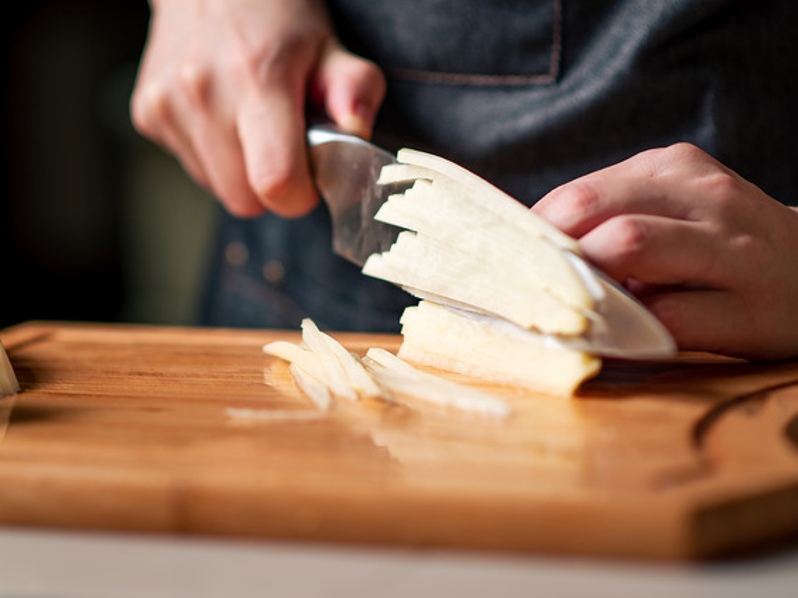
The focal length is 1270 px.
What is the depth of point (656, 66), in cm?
64.7
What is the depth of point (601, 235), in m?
0.478
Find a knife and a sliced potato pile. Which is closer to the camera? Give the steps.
Knife: at (369, 237), depth ≈ 62.6 cm
Sliced potato pile: at (370, 376), depth ≈ 49.7 cm
Comparison: 49.7 < 62.6
Answer: sliced potato pile
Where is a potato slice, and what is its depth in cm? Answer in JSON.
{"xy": [493, 351], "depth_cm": 50.9}
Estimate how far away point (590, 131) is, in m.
0.667
